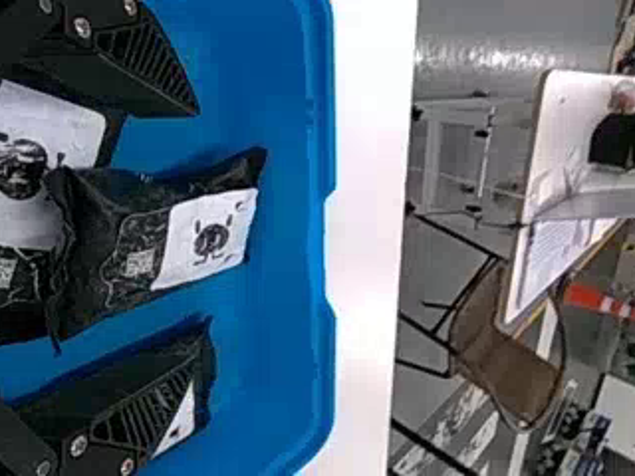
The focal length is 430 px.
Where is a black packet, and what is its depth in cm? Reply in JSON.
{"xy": [155, 229], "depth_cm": 19.9}
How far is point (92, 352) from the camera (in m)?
0.24
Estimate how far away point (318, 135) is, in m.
0.25
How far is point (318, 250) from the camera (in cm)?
27.7
